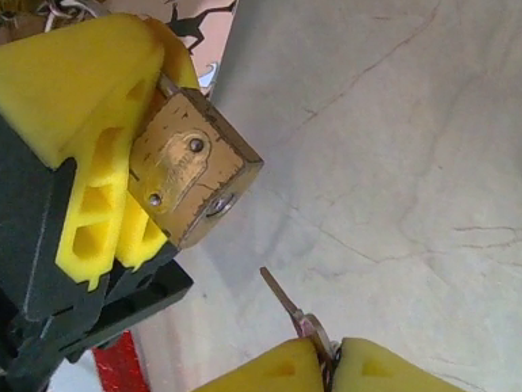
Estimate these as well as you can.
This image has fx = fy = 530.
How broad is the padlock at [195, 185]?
29 mm
